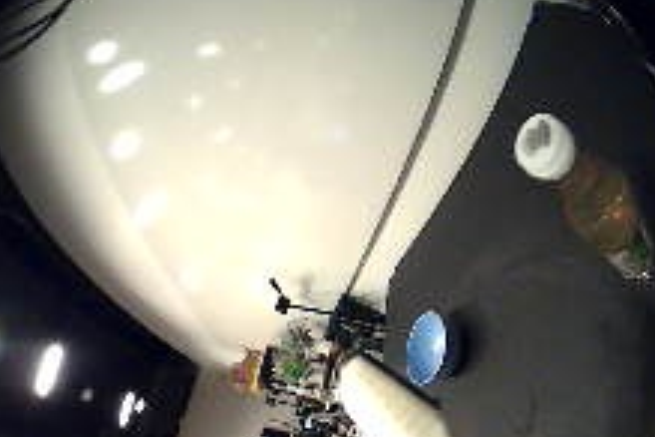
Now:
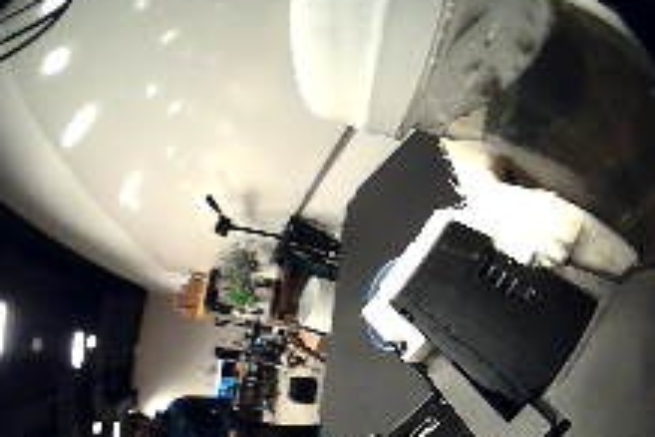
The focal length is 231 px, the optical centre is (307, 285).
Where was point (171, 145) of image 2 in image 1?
[242, 236]
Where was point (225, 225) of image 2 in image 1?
[284, 305]
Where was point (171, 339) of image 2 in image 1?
[220, 416]
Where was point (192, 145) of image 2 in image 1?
[260, 237]
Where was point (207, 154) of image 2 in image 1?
[272, 244]
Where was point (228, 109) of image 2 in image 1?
[289, 210]
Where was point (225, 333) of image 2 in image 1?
[275, 414]
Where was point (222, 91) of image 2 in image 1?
[284, 196]
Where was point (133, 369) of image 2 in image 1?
out of view
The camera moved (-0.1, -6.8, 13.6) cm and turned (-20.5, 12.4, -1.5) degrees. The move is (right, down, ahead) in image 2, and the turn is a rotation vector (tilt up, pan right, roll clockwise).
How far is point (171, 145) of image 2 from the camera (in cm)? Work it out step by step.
In image 1: (242, 236)
Lens distortion: too large to triangulate
Depth ≈ 69.9 cm
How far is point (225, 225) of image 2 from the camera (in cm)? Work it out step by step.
In image 1: (284, 305)
Lens distortion: small
Corrected for the turn = (284, 305) rotated by (20.5, -12.4, 1.5) degrees = (230, 218)
Shift in y = 218 - 225 = -7 px, too small to triangulate
Depth ≈ 105.5 cm
